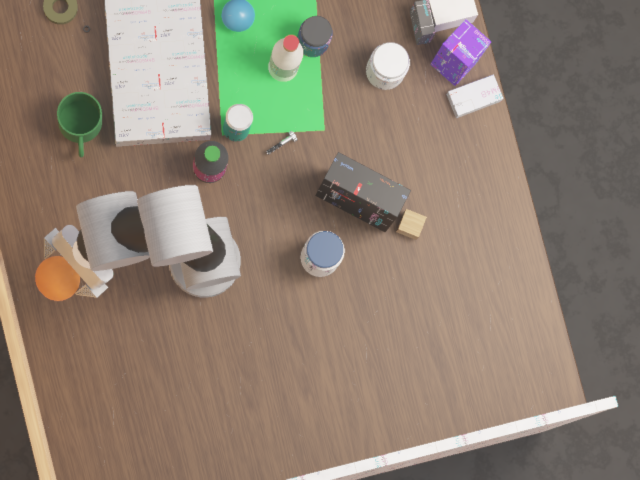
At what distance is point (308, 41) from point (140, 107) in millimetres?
356

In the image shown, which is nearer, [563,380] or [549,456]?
[563,380]

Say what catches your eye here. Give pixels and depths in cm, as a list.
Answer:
- bottle (285, 58): 481.7 cm
- box (460, 52): 482.1 cm

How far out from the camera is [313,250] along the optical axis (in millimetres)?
4809

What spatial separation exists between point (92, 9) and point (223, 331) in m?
0.699

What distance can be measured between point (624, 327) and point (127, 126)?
4.429 ft

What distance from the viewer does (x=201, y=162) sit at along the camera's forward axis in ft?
15.811

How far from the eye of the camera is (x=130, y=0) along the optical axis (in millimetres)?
4920

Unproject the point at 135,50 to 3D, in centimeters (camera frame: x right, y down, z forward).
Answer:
(-36.5, -37.5, 490.8)

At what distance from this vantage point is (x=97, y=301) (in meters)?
4.893

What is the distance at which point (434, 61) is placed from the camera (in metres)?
4.971

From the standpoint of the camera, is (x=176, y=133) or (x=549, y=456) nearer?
(x=176, y=133)

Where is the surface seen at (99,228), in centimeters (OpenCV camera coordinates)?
(-38.5, -2.0, 432.9)

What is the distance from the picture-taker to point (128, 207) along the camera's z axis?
14.217 feet

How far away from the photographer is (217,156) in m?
4.789

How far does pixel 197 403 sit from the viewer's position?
16.017ft

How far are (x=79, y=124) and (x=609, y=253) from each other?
1350mm
